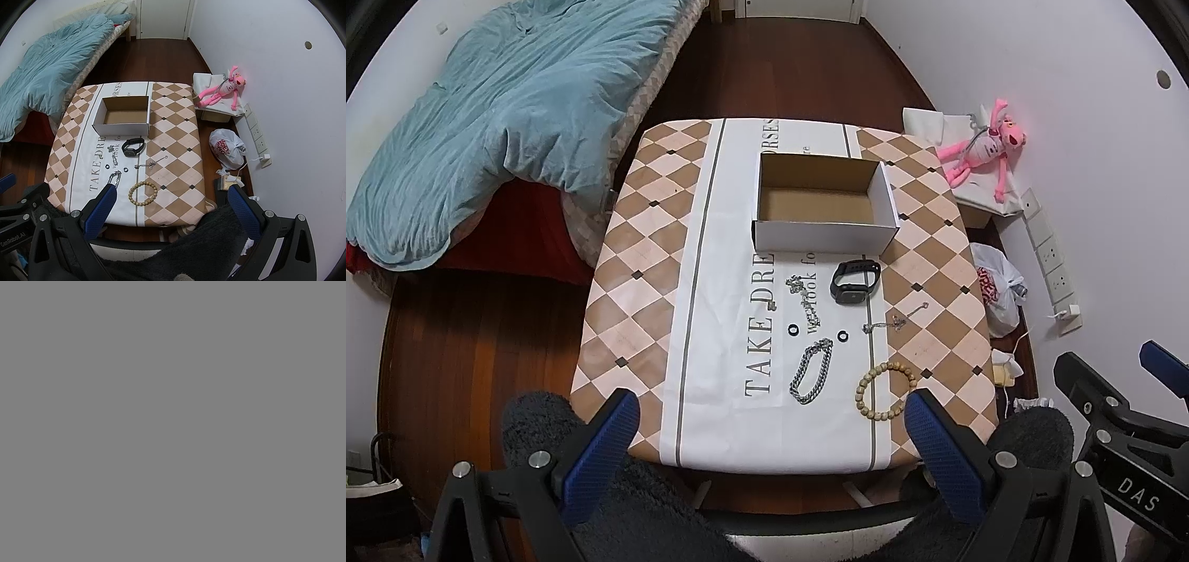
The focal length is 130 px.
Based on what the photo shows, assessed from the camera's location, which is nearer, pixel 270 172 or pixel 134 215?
pixel 134 215

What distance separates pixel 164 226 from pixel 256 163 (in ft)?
2.298

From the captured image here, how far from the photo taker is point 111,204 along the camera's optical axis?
0.092 meters

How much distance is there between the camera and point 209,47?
1.197m

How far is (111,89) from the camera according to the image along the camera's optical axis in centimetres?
51.3

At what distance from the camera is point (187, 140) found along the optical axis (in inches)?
17.32

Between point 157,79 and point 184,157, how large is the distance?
111.4 cm

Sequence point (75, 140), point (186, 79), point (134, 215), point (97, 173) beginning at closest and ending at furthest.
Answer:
point (134, 215) → point (97, 173) → point (75, 140) → point (186, 79)

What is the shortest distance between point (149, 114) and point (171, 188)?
0.226 m

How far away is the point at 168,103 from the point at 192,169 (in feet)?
0.894

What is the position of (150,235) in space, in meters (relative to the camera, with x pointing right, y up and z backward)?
(-0.123, -0.511, -0.638)

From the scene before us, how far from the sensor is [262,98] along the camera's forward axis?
2.027 feet

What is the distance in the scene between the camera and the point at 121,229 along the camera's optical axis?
0.631m

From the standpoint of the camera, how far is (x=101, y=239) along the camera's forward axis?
1.001 feet

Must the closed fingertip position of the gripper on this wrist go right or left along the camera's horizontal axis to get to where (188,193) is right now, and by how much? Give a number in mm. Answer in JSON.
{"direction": "right", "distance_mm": 45}

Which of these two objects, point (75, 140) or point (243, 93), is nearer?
point (75, 140)

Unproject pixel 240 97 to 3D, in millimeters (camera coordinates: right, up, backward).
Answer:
(505, 364, -841)

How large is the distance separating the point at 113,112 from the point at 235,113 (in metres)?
0.801

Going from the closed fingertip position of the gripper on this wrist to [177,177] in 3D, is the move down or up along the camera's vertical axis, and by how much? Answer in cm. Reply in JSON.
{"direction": "down", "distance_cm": 5.2}

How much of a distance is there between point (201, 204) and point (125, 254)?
0.909 feet

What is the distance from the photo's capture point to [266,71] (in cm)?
53.2

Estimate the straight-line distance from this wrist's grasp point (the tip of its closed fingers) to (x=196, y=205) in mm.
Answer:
268

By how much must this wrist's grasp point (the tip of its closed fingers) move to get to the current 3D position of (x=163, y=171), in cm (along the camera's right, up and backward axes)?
(-2.6, -3.6, -25.7)

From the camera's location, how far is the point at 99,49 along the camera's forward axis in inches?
28.68

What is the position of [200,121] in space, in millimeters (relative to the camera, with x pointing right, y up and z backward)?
(226, 199, -1033)

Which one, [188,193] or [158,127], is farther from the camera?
[158,127]

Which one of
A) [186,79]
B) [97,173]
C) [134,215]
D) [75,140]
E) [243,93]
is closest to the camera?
[134,215]
